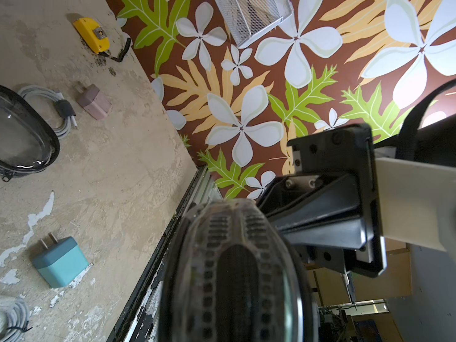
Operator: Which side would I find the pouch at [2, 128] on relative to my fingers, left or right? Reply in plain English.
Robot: In the photo, the pouch at [2, 128] is found to the left of the gripper.
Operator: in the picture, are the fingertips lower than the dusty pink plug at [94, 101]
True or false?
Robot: True.
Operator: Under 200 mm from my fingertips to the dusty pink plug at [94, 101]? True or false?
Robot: false
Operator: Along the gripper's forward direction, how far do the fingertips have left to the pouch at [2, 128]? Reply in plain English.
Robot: Ignoring sideways offset, the pouch at [2, 128] is ahead of the fingertips along the gripper's pointing direction by 20.2 cm.
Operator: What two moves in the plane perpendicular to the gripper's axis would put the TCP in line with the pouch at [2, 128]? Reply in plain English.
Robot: To line the gripper up with the pouch at [2, 128] in its own frame, it should move 28.9 cm to the left and 2.7 cm up.
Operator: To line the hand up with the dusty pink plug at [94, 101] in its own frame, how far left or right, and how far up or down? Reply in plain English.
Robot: Aligning the claw with the dusty pink plug at [94, 101] in the end effector's frame takes 24.2 cm to the left and 4.3 cm up.
